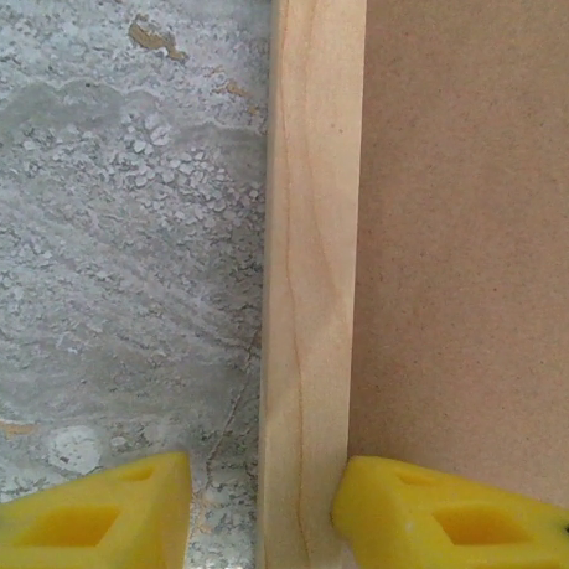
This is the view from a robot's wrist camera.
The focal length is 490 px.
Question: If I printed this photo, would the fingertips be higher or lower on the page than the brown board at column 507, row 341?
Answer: In the photo, the fingertips appear lower than the brown board at column 507, row 341.

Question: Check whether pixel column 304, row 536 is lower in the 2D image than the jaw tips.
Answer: Yes.

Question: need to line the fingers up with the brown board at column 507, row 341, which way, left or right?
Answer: The side of the gripper that the brown board at column 507, row 341 is on is the right.

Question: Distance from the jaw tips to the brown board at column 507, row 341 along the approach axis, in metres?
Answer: The forward offset of the brown board at column 507, row 341 from the gripper's fingertips along the approach axis is 0.019 metres.

